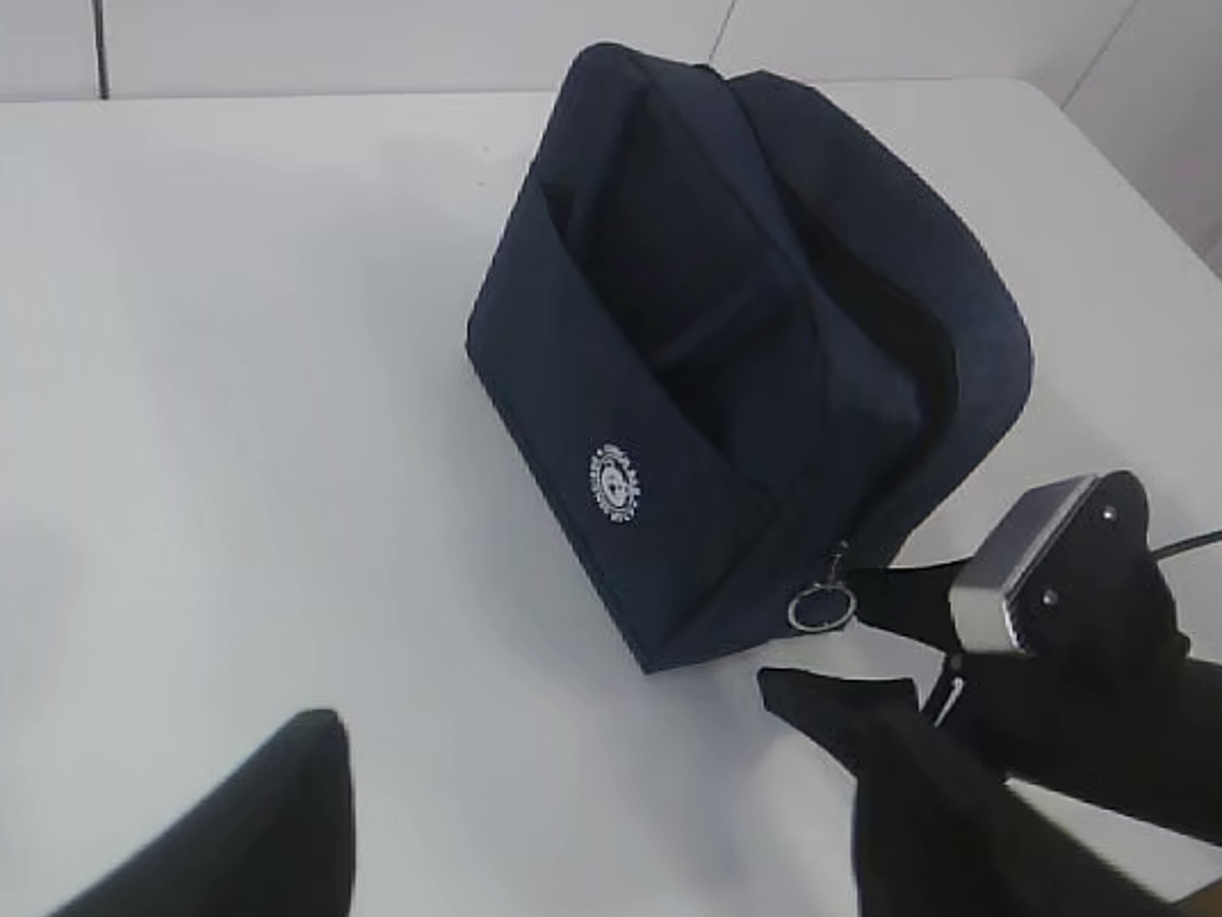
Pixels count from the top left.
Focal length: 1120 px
Input: Determine whether the bag located at (751,352) is narrower than 10 cm.
A) Yes B) No
Output: B)
Input: Say which is more distant from the camera: the bag located at (751,352) or the round white logo located at (614,477).
A) the round white logo B) the bag
Output: A)
